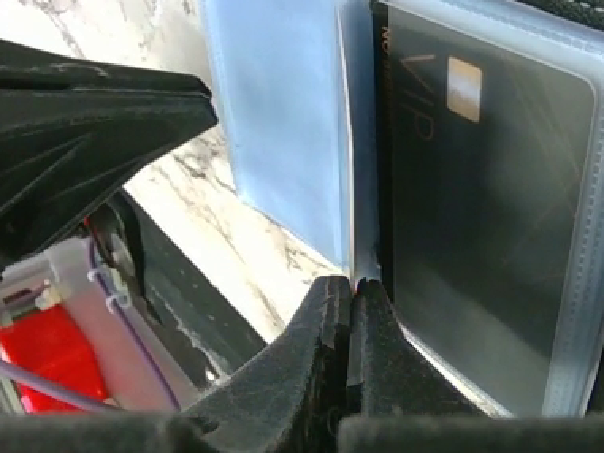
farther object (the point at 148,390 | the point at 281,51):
The point at 148,390
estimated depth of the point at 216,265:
0.329 meters
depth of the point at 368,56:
0.154 meters
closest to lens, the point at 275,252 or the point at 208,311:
The point at 275,252
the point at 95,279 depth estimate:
0.582 meters
